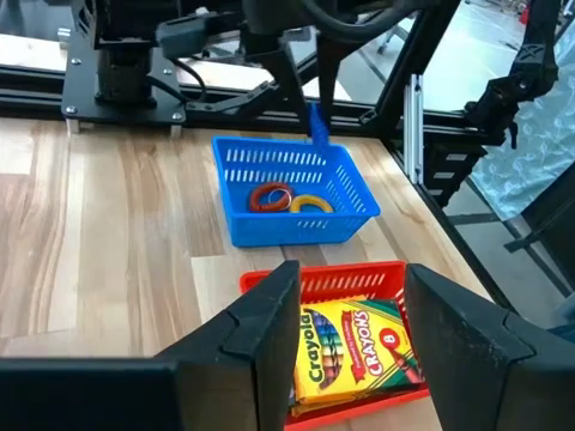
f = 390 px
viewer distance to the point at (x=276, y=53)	10.1 inches
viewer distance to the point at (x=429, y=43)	20.2 inches
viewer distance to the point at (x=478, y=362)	2.5 inches
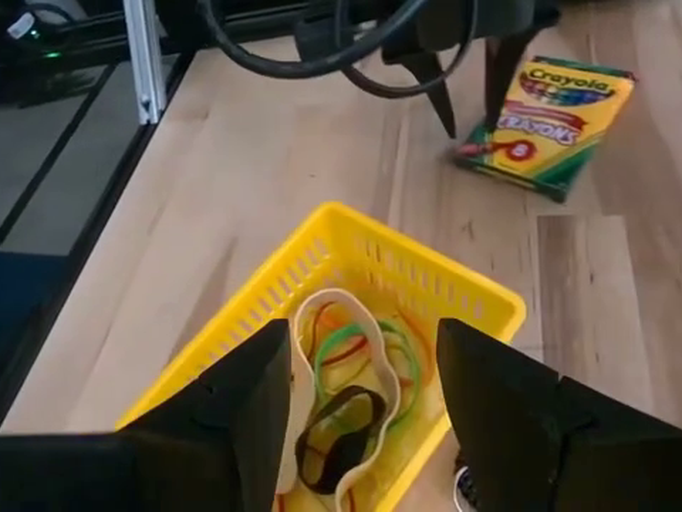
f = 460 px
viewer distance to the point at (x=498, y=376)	3.0 inches
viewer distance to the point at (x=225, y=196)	13.5 inches
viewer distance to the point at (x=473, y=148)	12.0 inches
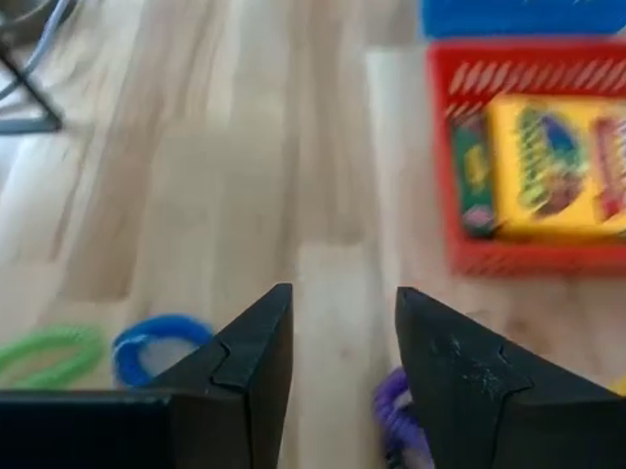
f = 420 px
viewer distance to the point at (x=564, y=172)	7.6 inches
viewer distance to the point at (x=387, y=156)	9.9 inches
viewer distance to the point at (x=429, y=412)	3.3 inches
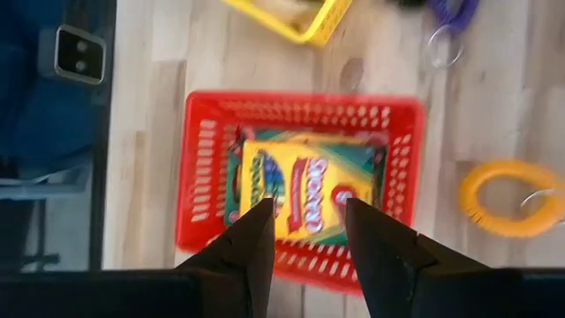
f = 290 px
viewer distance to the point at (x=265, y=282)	3.2 inches
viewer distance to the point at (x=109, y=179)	11.9 inches
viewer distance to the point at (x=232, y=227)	3.1 inches
